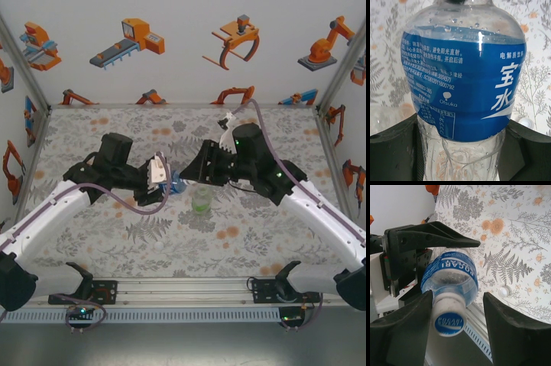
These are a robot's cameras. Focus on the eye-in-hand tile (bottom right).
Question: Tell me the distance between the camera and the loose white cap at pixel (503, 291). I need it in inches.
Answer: 16.6 inches

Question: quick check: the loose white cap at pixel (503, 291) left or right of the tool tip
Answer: right

